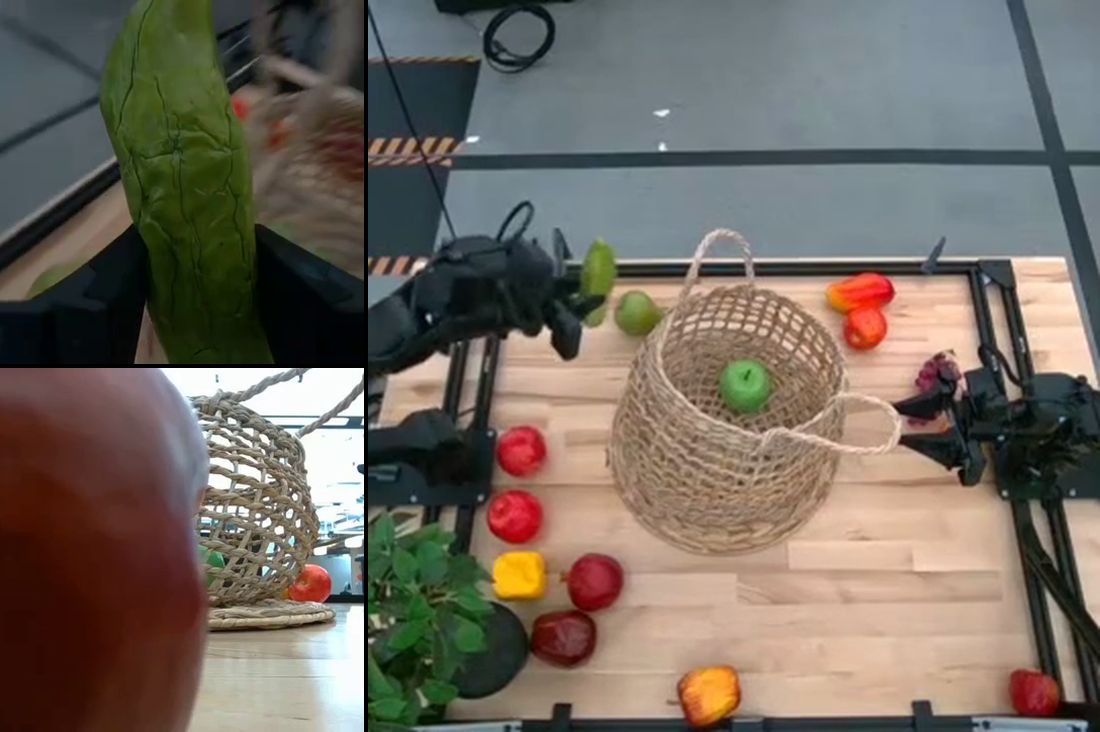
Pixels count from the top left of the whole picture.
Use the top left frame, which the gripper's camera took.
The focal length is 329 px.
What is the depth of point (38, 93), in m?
2.117
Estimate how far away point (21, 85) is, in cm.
214.9
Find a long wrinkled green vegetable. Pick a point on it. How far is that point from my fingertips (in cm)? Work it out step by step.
Where the fingertips would meet: pixel (202, 242), depth ≈ 11.0 cm
Long wrinkled green vegetable: pixel (180, 152), depth ≈ 8.2 cm
Ahead = object depth - fingertip depth = 8.2 - 11.0 = -2.8 cm
Right of the fingertips ≈ -0.8 cm
Down from the fingertips ≈ -2.7 cm
Distance = sqrt(ahead^2 + right^2 + down^2) = sqrt((-2.8)^2 + (-0.8)^2 + (-2.7)^2) = 4.0 cm
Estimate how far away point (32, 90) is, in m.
2.124
